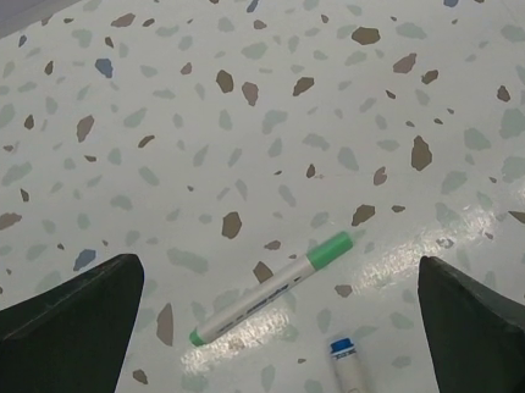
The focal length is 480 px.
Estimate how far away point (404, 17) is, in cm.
36.1
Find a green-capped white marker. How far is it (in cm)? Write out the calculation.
Location: (338, 244)
Opposite edges: (192, 341), (350, 236)
Apparent size = √((350 − 192)² + (341 − 236)²) = 190 px
Physical size ≈ 12.2 cm
Distance from the camera = focal length × physical size / apparent size = 480 × 12.2 / 190 = 30.8 cm
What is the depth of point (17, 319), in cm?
9.2
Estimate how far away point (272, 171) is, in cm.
34.0
